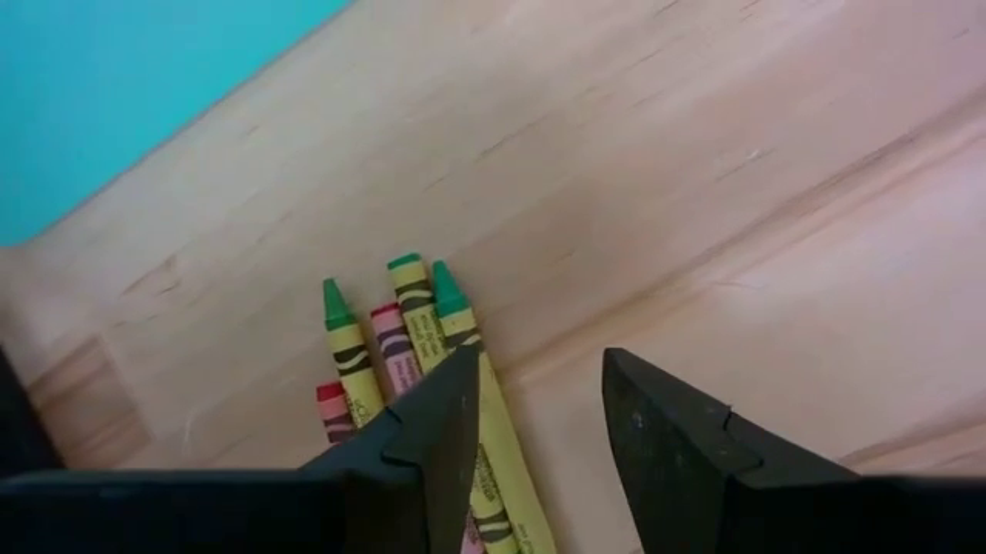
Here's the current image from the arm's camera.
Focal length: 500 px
### Work out where to send the fingers, relative to themselves, to reach the pink crayon at pixel (385, 316). [centimeters]
3.8 centimeters to the left; 0.4 centimeters up; 1.8 centimeters forward

